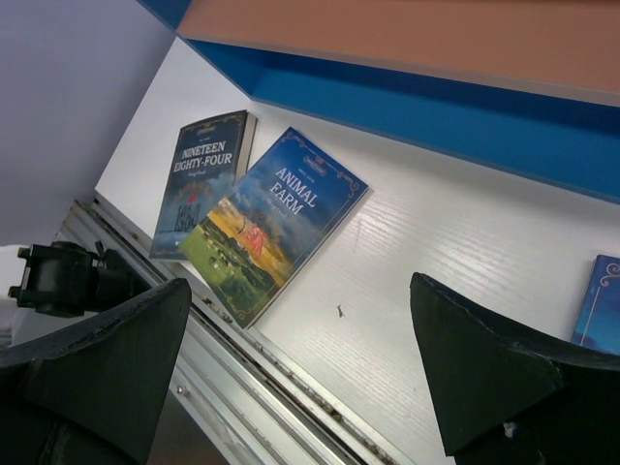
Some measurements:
Q1. How far does the cover at 597,328 sit to either side of the jaws? (in inches) Tell me briefly.
A1. For the cover at 597,328: 7.8 inches right.

Q2. Find the left/right offset of the book at 257,237 relative to the tips of the gripper. (in inches) Tell me briefly.
A2. Just about 2.2 inches left.

Q3. Find the depth of the cover at 597,328. (in inches) Answer in a sentence.
A3. That's 10.1 inches.

Q4. How far is the book at 257,237 in front of your fingers, counting only the gripper's forward direction? (in inches) Tell me briefly.
A4. Still 8.0 inches.

